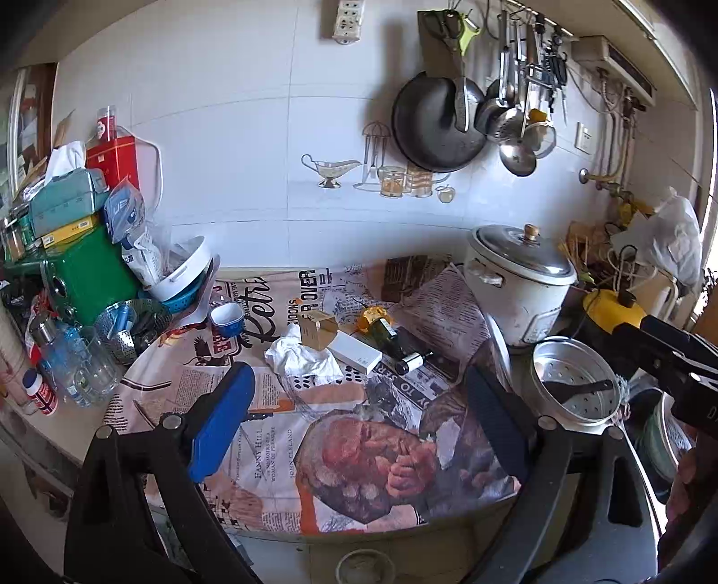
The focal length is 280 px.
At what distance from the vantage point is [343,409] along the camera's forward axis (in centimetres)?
40.8

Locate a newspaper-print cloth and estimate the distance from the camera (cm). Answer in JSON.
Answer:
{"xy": [278, 467], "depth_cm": 31.1}

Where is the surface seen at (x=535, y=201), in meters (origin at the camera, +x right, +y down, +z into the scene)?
(0.502, -0.255, 0.647)

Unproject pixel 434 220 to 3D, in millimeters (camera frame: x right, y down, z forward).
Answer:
(187, -175, 661)

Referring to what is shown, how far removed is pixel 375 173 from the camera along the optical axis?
1.929ft

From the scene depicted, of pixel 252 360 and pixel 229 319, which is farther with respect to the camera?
pixel 229 319

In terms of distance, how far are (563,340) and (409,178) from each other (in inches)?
20.08

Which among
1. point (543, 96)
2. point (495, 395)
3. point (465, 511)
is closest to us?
point (495, 395)

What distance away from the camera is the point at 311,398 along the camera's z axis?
1.385 feet

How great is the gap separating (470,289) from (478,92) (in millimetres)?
427

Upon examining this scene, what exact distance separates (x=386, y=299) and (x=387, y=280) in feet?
0.19

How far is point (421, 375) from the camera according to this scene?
480 millimetres

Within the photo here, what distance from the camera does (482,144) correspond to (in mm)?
515

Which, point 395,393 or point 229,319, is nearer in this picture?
point 395,393

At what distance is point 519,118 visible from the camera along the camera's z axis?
1.469 ft

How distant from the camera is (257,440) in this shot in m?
0.34

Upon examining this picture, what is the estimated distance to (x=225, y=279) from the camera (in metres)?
0.67

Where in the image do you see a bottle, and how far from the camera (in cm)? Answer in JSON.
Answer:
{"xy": [385, 336], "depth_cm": 51.7}

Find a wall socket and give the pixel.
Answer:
(584, 138)

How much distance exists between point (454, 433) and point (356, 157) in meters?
0.57

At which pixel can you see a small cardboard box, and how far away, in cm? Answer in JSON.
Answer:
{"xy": [317, 331], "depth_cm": 44.6}
